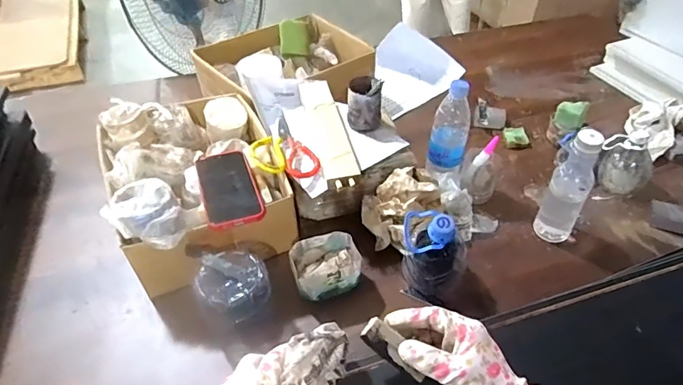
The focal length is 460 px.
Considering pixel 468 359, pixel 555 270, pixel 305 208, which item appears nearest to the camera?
pixel 468 359

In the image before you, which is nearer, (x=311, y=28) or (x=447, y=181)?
(x=447, y=181)

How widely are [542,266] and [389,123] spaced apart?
373mm

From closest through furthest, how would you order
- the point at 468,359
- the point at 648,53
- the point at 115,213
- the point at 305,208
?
the point at 468,359 < the point at 115,213 < the point at 305,208 < the point at 648,53

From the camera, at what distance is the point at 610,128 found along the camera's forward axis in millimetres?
977

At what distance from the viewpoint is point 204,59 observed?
1.00 meters

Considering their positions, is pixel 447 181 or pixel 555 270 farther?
pixel 447 181

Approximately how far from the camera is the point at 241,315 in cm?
59.9

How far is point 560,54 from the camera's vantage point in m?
1.31

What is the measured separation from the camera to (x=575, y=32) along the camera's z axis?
1262 millimetres

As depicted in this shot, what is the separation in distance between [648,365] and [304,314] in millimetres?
455

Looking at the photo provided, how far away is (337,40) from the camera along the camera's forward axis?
1.10 metres

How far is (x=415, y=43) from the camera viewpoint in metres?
1.11

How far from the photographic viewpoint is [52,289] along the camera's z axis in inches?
28.94

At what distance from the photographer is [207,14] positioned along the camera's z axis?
1.39 m

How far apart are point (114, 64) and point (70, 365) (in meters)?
2.34

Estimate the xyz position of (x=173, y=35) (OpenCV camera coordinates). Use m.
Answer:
(-0.440, -0.415, 1.317)

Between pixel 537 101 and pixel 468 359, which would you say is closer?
pixel 468 359

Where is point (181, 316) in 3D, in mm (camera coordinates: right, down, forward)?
(-230, 182, 688)

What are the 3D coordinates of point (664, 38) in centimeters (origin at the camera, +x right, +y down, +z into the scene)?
(78.7, -37.4, 106.0)

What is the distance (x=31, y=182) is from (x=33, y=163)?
4.6 centimetres

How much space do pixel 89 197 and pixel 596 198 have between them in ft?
3.04

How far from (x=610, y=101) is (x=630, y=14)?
0.27 m
